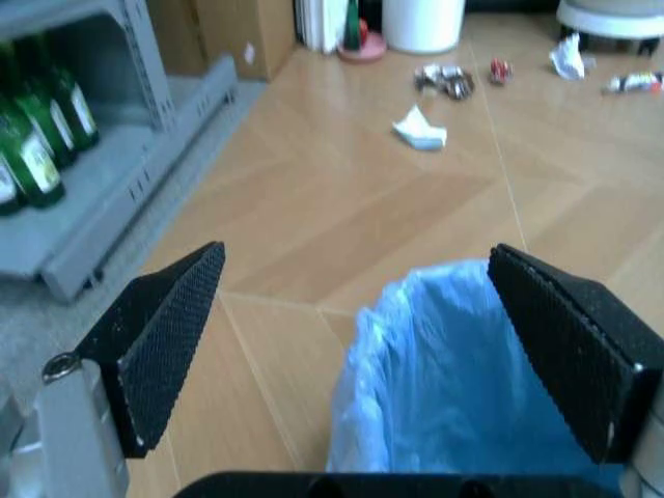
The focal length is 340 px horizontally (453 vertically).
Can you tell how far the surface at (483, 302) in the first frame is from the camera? About 12.1 inches
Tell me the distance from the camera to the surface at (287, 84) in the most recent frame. About 50.2 inches
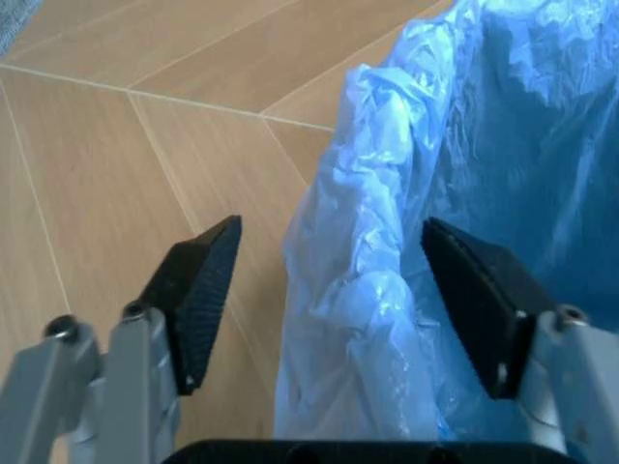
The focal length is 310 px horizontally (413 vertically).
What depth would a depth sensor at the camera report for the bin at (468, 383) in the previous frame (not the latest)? About 14.4 inches
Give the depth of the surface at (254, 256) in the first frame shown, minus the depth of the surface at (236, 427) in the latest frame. 16.3 inches
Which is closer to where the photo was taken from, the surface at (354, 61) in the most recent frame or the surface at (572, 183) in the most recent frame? The surface at (572, 183) in the most recent frame
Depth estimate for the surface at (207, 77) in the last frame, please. About 17.9 inches
